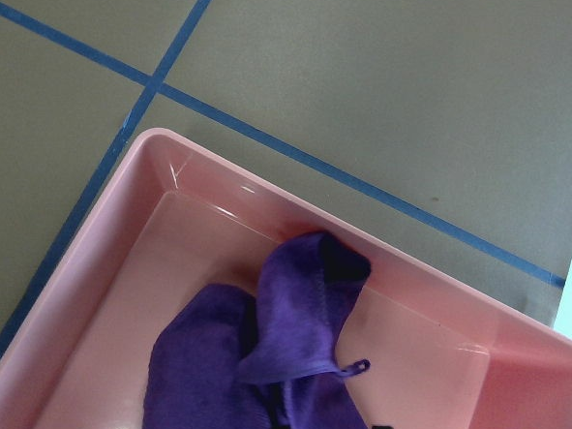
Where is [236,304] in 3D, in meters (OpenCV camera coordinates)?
(-0.035, 0.063, 0.315)

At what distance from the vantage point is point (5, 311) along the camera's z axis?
32.4cm

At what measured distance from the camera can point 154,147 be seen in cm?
27.1

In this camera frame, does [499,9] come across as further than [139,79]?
Yes

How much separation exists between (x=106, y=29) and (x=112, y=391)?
28.7 centimetres

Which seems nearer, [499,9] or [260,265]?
[260,265]

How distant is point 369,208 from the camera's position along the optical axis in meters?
0.388

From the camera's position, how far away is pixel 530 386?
0.328 m

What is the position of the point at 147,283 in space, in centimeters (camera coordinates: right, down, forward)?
(-10.4, 5.2, 34.0)

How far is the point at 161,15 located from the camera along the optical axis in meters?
0.386

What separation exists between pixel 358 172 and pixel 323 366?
0.620 feet

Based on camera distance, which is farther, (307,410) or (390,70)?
(390,70)

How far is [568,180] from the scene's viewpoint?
1.408 ft

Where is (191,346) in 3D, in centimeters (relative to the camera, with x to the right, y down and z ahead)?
(-6.2, 8.6, 29.4)

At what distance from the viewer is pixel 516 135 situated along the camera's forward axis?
428 mm

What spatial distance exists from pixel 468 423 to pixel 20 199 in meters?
0.394

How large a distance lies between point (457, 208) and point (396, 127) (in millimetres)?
92

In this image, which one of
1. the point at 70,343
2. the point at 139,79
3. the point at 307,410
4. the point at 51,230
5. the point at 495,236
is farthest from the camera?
the point at 495,236

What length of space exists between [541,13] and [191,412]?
19.69 inches

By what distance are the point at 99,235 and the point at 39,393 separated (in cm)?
12.5

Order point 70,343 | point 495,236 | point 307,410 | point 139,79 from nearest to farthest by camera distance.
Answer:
point 307,410 < point 70,343 < point 139,79 < point 495,236

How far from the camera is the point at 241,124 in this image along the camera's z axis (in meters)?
0.381

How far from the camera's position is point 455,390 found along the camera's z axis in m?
0.366
